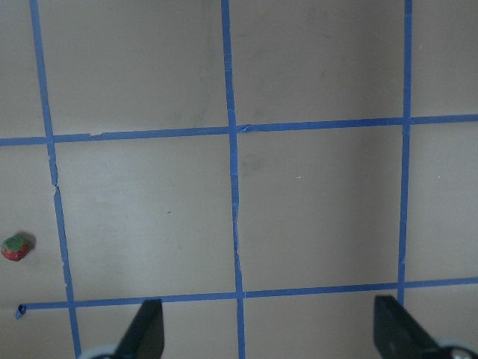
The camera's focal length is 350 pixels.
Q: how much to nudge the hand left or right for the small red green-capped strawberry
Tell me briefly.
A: 31.8 centimeters to the left or so.
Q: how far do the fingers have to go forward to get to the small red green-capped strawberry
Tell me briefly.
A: The small red green-capped strawberry: 29.8 centimeters.
